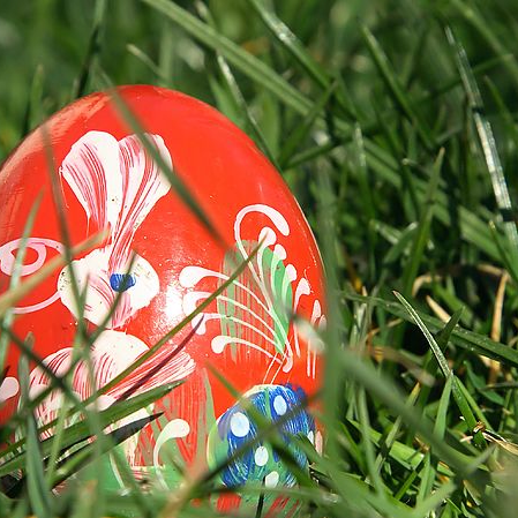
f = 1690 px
1. Estimate the true distance between the painted egg at column 145, row 297 and point column 273, row 316.
My estimate is 0.015 meters.
2. Guess how far the painted egg at column 145, row 297 is from the lens.
0.192 meters, roughly.
3. Distance of point column 197, row 405 from the lens?
Depth: 0.192 meters.
4. Point column 297, row 350 and point column 197, row 405: distance?
Somewhere around 0.014 meters.
5. the camera and point column 297, row 350 less than 0.4 meters apart?
Yes
6. What's the depth of point column 59, row 303 in this frame?
About 0.192 meters.
7. Can you tell if point column 273, row 316 is more than 0.3 meters away from the camera?
No
